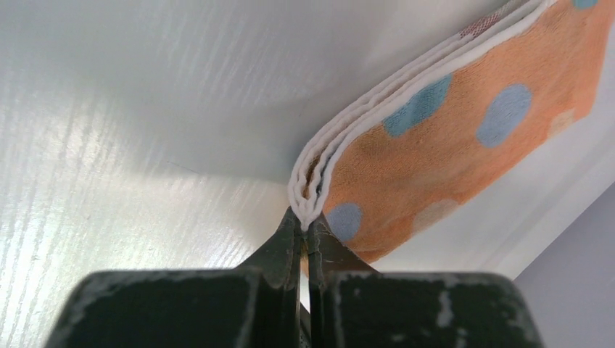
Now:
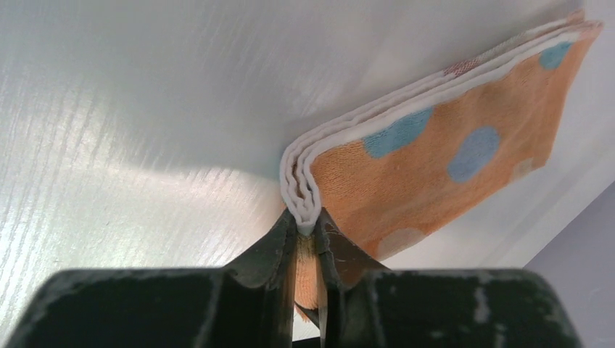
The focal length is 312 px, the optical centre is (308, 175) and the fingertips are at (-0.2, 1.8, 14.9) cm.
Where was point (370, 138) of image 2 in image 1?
[390, 119]
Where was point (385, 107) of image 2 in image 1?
[400, 83]
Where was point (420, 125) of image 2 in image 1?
[439, 95]
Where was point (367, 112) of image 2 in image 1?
[382, 90]
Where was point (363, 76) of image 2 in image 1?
[372, 55]
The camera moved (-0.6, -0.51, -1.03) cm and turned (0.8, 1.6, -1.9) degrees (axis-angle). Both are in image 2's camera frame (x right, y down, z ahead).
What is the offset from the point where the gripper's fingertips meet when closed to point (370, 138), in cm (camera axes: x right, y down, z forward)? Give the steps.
In image 1: (390, 119)
Lens distortion: too large to triangulate
Depth by eye ~ 16.0 cm
Right of the camera = (x - centre x) * depth / focal length = (370 - 308) * 16.0 / 312 = 3.2 cm
Down from the camera = (y - centre y) * depth / focal length = (138 - 175) * 16.0 / 312 = -1.9 cm
From the fingertips = (right, down, depth) - fingertips = (3.2, -1.9, 16.0) - (-0.2, 1.8, 14.9) = (3.4, -3.7, 1.1) cm
If I closed now, would that point be between the fingertips? no
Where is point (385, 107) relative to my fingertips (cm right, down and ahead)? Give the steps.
In image 1: (400, 83)
Lens distortion: small
With the camera's turn undone = (400, 83) rotated by (-0.8, -1.6, 1.9) degrees = (393, 91)
Disparity in y = 91 - 107 = -16 px
Pixels from centre = 91 - 175 = -84 px
Depth = (focal length * move down - pixels from centre * move ahead) / disparity = (312 * (-0.51) - (-84) * (-1.03)) / (-16) = (-159.12 - 86.52) / (-16) = -245.64 / (-16) = 15.4 cm
Right of the camera = (x - centre x) * depth / focal length = (385 - 308) * 15.4 / 312 = 3.8 cm
Down from the camera = (y - centre y) * depth / focal length = (107 - 175) * 15.4 / 312 = -3.4 cm
From the fingertips = (right, down, depth) - fingertips = (3.8, -3.4, 15.4) - (-0.2, 1.8, 14.9) = (4.0, -5.2, 0.5) cm
If I closed now, would that point be between the fingertips? no
